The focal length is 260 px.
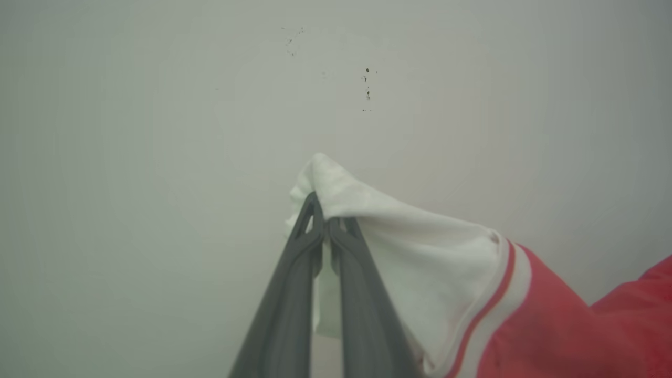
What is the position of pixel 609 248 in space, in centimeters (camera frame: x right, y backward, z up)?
(39.9, -34.5, -9.7)

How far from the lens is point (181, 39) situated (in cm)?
28.4

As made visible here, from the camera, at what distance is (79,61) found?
0.285 metres

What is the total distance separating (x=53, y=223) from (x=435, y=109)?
0.469 metres

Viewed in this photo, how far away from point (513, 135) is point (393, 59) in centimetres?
18.4

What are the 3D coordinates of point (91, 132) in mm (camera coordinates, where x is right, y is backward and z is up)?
(-273, -279, 56)

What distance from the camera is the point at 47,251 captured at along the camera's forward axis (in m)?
0.276

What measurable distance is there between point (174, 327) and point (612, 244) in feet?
1.961

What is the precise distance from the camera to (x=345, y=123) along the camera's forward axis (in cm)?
30.6

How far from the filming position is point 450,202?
321mm

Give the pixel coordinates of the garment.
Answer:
(430, 251)

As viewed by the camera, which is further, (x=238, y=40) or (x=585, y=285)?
(x=585, y=285)

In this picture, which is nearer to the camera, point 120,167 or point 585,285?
point 120,167

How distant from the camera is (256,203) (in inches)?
11.79

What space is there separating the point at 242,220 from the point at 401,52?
27.7 centimetres

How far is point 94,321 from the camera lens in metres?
0.284

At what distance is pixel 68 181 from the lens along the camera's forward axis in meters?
0.278

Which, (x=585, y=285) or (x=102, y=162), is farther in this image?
(x=585, y=285)
